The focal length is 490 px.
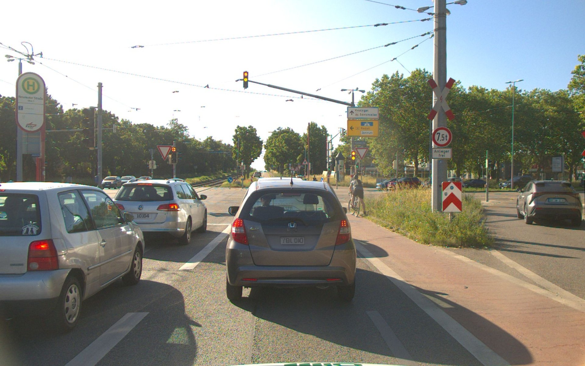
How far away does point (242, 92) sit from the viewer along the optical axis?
74.8 ft

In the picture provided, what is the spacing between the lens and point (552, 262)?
989 centimetres

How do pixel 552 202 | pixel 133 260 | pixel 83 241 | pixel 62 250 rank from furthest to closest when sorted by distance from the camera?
1. pixel 552 202
2. pixel 133 260
3. pixel 83 241
4. pixel 62 250

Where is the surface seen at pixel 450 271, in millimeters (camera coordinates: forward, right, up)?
(8701, 2703, -1535)

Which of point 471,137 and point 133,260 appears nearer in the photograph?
point 133,260

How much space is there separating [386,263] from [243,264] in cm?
420

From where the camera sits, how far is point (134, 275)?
7116 mm

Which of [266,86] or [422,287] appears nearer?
[422,287]

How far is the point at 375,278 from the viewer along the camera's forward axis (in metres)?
7.90

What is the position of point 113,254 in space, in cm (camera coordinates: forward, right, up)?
(600, -224, -86)

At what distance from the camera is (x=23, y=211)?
4741mm

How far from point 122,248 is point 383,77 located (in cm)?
7648

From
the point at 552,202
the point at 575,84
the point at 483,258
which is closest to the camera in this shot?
the point at 483,258

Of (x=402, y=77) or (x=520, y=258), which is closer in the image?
(x=520, y=258)

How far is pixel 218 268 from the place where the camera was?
338 inches

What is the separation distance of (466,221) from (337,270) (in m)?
8.14

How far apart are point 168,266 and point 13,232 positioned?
4.14m

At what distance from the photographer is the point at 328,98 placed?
2938 centimetres

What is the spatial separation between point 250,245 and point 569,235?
12.4 metres

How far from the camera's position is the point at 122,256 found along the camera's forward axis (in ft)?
20.5

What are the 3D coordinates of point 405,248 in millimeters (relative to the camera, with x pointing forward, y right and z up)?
(11562, 2552, -1530)

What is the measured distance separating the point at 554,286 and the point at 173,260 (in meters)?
6.52

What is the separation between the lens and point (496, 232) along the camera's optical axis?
1525cm
